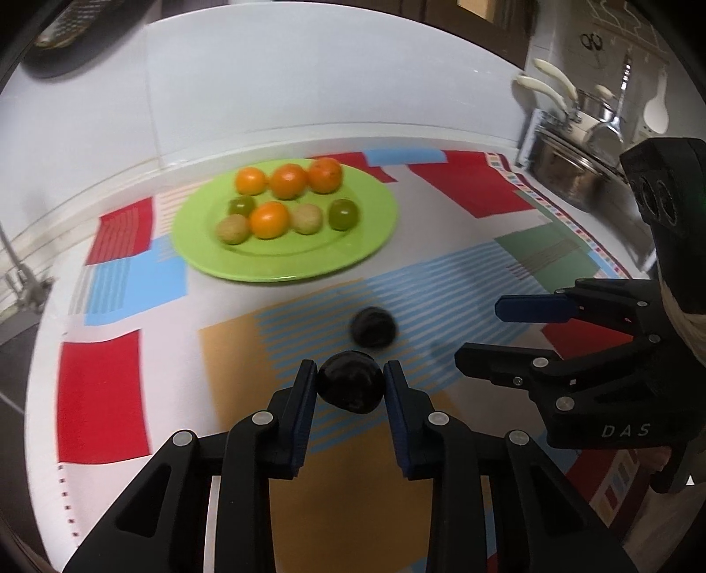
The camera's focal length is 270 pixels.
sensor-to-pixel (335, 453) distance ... 123 mm
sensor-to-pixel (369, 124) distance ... 340 mm
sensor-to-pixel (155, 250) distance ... 213 mm
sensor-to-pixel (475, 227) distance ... 277 mm
